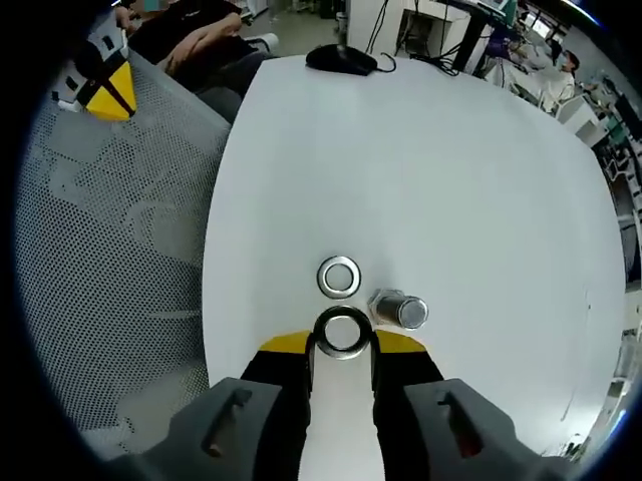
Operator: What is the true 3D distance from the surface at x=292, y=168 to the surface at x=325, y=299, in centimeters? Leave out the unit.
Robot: 13.1
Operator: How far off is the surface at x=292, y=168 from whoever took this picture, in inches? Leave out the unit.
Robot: 8.1
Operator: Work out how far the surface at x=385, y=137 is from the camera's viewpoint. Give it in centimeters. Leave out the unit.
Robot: 21.4
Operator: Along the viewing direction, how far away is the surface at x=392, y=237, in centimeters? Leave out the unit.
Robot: 18.7
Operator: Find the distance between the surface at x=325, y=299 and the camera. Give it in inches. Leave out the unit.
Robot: 6.9
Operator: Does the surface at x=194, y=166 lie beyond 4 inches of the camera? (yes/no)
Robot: yes
